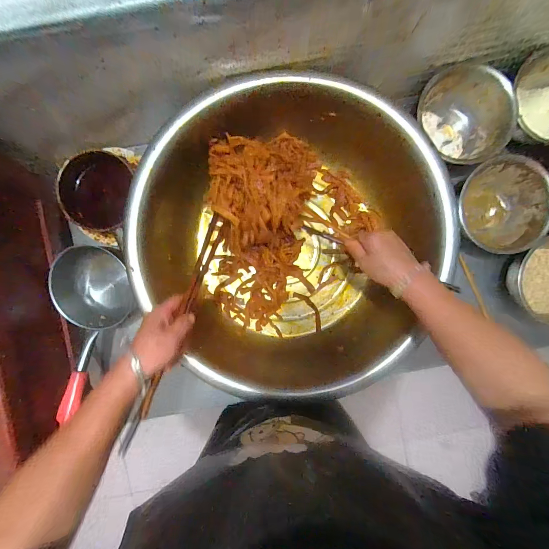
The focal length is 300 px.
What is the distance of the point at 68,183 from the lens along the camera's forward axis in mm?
598

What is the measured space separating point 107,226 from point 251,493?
1.995 feet

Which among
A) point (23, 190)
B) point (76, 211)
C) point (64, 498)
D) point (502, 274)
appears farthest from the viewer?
point (502, 274)

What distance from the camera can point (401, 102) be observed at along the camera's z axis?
27.15 inches

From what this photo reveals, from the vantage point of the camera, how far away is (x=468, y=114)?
66.2 centimetres

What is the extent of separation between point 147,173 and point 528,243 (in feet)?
2.533

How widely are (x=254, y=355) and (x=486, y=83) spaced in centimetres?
73.5

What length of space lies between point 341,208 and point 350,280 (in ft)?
0.529

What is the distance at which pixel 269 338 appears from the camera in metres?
0.665

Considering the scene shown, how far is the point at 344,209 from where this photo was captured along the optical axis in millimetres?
679

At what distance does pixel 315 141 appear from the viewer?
0.650m

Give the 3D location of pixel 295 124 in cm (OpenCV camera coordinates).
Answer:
(4.1, -30.8, 64.1)

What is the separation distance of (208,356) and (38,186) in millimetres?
474

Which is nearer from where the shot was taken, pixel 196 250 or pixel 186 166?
pixel 186 166

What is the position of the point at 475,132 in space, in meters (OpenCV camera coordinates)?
(0.427, -0.300, 0.669)

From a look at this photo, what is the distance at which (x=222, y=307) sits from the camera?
0.668m

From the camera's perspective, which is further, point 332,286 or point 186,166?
point 332,286

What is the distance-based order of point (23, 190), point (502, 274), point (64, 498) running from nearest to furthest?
1. point (64, 498)
2. point (23, 190)
3. point (502, 274)

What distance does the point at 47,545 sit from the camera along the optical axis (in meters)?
0.268

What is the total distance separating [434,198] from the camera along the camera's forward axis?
1.738 ft

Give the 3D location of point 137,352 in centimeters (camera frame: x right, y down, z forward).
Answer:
(-16.8, 9.6, 35.9)

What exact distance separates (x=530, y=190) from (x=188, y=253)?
2.318ft
